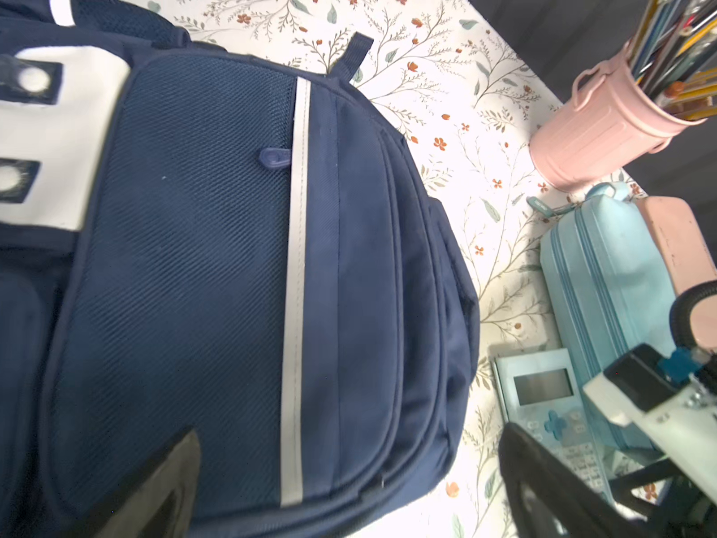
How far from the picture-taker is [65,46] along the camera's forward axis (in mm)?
171

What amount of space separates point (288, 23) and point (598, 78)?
12.97 inches

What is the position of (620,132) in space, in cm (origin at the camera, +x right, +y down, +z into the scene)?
(24.9, -12.1, 29.7)

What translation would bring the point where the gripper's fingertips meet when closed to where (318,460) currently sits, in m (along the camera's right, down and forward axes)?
(-0.015, 0.032, 0.046)

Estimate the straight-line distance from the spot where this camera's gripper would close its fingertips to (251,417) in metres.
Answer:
0.07

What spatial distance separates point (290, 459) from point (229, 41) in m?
0.38

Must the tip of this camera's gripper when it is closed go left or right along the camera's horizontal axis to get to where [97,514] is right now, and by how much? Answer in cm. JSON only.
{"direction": "left", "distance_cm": 5.1}

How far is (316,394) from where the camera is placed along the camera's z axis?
0.15 m

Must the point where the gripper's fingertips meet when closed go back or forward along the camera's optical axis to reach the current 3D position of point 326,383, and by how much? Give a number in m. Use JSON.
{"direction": "forward", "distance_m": 0.059}

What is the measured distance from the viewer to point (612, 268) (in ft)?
0.92

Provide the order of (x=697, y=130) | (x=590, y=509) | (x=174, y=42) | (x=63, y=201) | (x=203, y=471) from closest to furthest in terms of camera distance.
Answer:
1. (x=590, y=509)
2. (x=203, y=471)
3. (x=63, y=201)
4. (x=174, y=42)
5. (x=697, y=130)

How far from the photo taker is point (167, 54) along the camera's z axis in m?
0.18

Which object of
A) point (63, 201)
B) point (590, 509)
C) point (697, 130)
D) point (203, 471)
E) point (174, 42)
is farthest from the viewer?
point (697, 130)

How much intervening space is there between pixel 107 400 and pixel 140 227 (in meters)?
0.08

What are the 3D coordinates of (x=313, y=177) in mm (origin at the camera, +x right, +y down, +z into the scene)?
(-28, -53, 185)

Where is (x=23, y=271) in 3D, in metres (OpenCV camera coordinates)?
(-0.158, 0.001, 0.137)

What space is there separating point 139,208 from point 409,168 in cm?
16.5

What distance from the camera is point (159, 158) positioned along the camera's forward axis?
0.16m

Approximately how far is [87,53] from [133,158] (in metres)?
0.08

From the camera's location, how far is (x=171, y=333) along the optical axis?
14.1 cm

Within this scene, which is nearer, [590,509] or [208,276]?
[590,509]

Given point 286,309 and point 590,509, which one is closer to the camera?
point 590,509

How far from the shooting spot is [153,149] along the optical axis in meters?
0.16

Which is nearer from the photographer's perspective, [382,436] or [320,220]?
[382,436]

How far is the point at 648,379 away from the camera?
0.20 metres

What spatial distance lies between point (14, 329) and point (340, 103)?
20.9 cm

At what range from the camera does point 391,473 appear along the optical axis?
0.15m
